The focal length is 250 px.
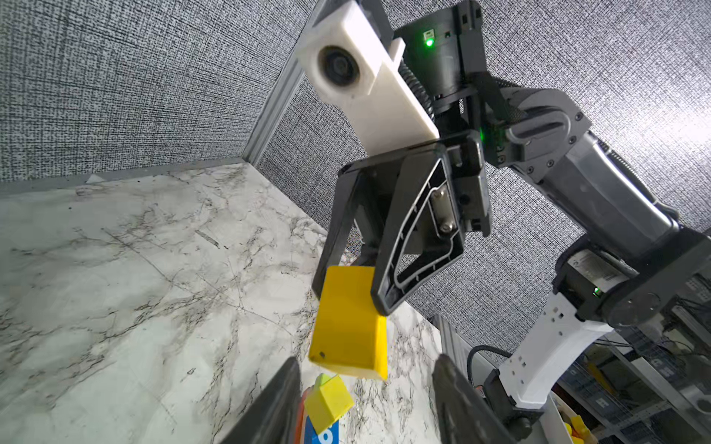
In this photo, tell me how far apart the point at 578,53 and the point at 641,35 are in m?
0.110

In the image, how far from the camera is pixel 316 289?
12.2 centimetres

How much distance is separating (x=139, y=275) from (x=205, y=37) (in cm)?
36.8

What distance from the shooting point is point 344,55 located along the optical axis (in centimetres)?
11.6

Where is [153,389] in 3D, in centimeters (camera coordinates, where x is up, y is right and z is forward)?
(-15.1, -21.3, 24.7)

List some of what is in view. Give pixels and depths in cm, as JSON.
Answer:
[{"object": "block", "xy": [347, 326], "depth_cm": 10.5}, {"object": "tower", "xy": [326, 404], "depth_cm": 22.5}]

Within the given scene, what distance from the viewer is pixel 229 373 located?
300mm

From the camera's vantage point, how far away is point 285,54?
602mm

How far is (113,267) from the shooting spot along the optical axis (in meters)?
0.299

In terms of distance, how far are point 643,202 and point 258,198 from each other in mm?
635

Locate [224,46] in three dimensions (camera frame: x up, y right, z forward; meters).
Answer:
(0.313, -0.260, 0.456)

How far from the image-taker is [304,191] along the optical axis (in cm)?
74.6

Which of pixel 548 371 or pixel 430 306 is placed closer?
pixel 548 371

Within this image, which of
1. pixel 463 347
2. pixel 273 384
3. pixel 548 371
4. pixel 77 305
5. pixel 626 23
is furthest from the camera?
pixel 463 347

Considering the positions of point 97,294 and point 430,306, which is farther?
point 430,306

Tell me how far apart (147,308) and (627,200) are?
531 millimetres

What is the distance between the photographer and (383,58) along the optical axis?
121 mm

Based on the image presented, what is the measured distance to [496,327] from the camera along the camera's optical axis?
76.1cm
